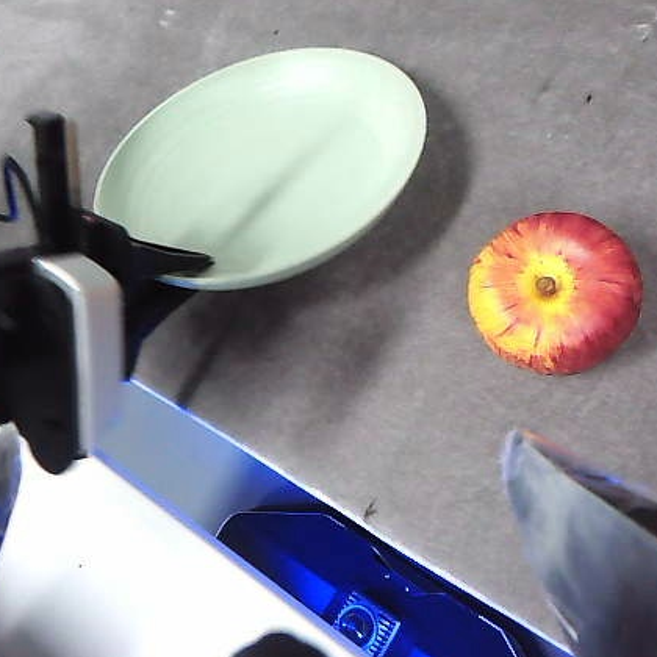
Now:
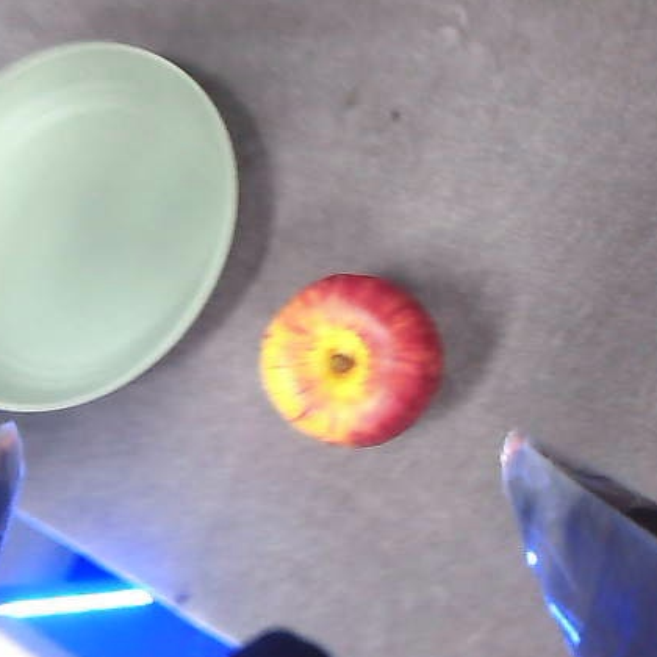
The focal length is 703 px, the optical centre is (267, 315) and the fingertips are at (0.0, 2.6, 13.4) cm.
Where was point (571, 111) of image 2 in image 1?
out of view
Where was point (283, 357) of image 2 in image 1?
[492, 278]
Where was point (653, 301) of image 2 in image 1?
out of view
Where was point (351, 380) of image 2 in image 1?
[557, 300]
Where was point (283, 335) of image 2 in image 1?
[493, 259]
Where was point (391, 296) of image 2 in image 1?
[597, 228]
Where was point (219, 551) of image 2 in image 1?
[406, 473]
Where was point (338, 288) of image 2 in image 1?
[545, 221]
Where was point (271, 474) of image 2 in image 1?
[457, 408]
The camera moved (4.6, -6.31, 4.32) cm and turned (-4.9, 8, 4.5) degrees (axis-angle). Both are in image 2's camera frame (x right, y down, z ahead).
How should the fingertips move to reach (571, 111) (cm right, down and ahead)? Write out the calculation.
Match in image 1: out of view, so can't triangulate
Estimated depth ≈ 32.0 cm
Right of the camera ≈ 13.7 cm
Down from the camera ≈ -9.2 cm
Offset = (right, down, depth) - fingertips = (13.7, -9.2, 32.0) - (0.0, 2.6, 13.4) = (13.7, -11.8, 18.6) cm
Between the fingers? no
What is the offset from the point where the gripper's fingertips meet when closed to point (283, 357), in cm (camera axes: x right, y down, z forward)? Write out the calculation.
Match in image 1: (492, 278)
Lens distortion: small
With the camera's turn undone = (492, 278) rotated by (4.9, -8, -4.5) degrees = (384, 206)
Disparity in y = 206 - 357 = -151 px
Pixels from centre = 206 - 315 = -109 px
Depth = (focal length * move down - pixels from centre * move ahead) / disparity = (703 * (-6.31) - (-109) * 4.32) / (-151) = (-4435.93 - (-470.88)) / (-151) = -3965.05 / (-151) = 26.3 cm
Right of the camera = (x - centre x) * depth / focal length = (283 - 267) * 26.3 / 703 = 0.6 cm
Down from the camera = (y - centre y) * depth / focal length = (357 - 315) * 26.3 / 703 = 1.6 cm
Offset = (right, down, depth) - fingertips = (0.6, 1.6, 26.3) - (0.0, 2.6, 13.4) = (0.6, -1.0, 12.9) cm
Between the fingers? no
